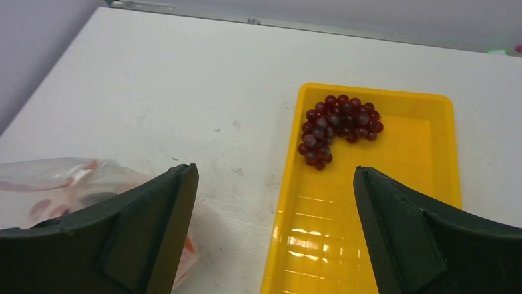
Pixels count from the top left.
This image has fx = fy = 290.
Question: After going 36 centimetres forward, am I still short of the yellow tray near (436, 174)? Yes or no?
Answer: no

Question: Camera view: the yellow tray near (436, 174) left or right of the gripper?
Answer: right

